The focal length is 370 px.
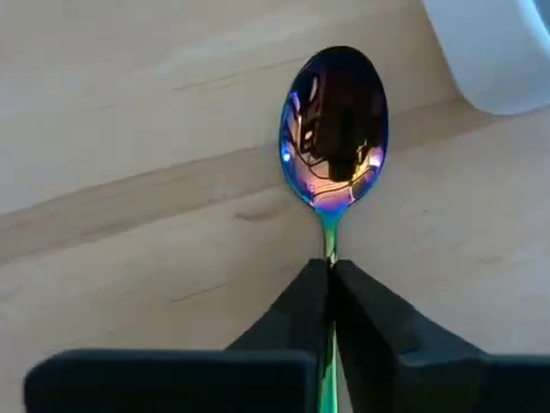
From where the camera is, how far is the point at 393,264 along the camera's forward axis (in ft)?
0.360

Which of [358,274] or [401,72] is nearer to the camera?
[358,274]

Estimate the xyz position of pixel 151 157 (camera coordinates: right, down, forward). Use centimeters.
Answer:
(-3.7, -1.5, 11.2)

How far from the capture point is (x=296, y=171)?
10.4cm

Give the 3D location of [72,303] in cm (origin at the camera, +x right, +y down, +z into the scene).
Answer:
(-6.0, 2.9, 11.0)

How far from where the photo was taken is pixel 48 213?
11.2 cm

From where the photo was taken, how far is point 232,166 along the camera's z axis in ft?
0.366

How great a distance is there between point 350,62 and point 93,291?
0.099m

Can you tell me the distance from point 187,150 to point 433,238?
7.8cm

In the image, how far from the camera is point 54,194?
0.112 metres

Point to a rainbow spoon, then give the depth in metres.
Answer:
[332,126], 0.103 metres

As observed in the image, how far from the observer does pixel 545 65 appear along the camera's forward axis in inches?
2.72

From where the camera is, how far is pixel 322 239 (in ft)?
0.362

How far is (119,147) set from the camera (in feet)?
0.368

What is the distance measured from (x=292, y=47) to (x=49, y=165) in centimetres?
8.1

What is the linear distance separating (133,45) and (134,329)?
3.36 inches

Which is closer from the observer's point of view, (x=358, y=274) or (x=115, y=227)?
(x=358, y=274)
